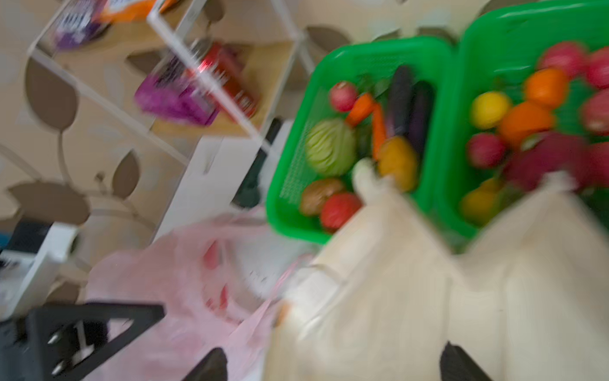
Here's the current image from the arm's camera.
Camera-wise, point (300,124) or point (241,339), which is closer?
Point (241,339).
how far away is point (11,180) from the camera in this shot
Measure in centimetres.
Around 59.8 cm.
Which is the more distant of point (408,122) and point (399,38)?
Point (399,38).
